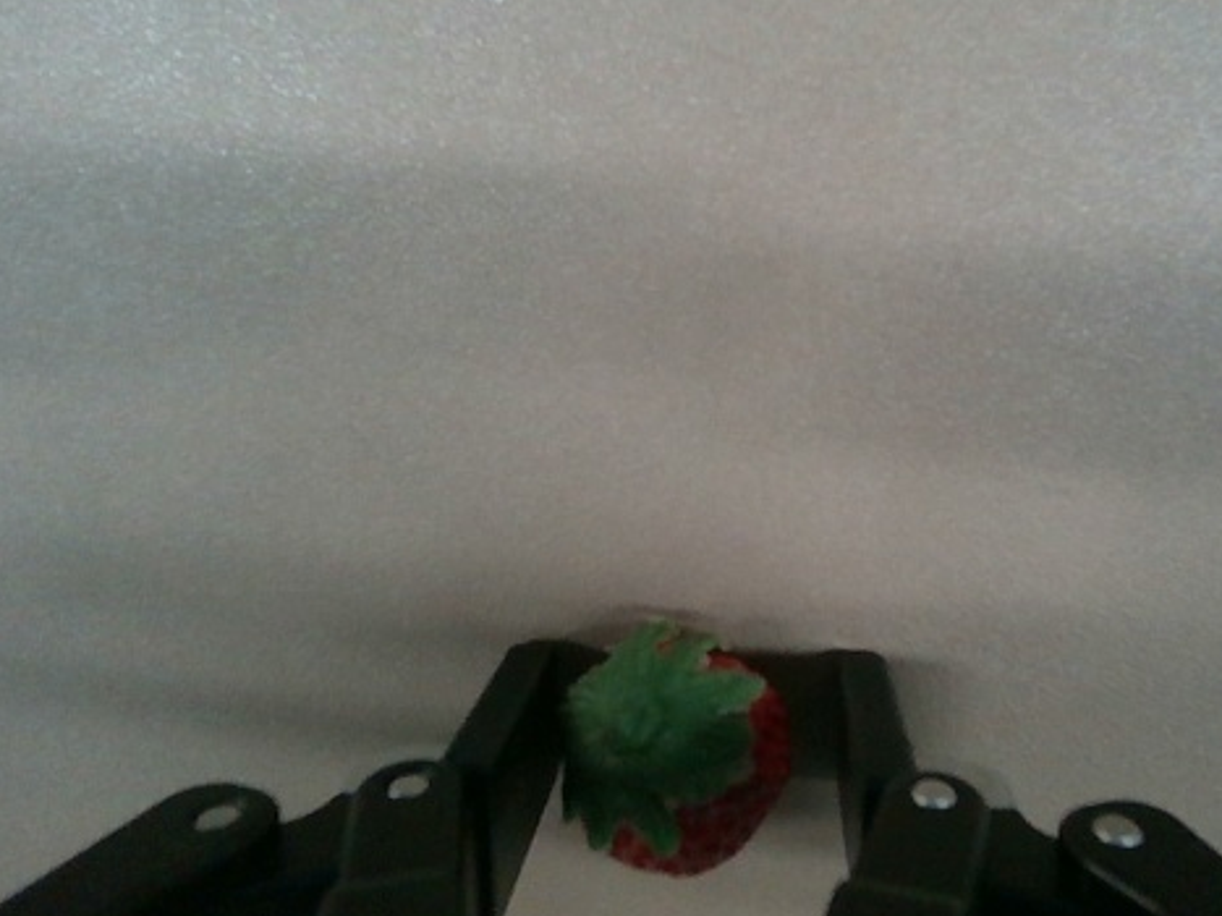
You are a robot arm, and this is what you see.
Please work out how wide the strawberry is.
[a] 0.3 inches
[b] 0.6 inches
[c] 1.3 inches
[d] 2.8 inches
[c] 1.3 inches
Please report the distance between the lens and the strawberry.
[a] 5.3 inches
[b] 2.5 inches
[a] 5.3 inches
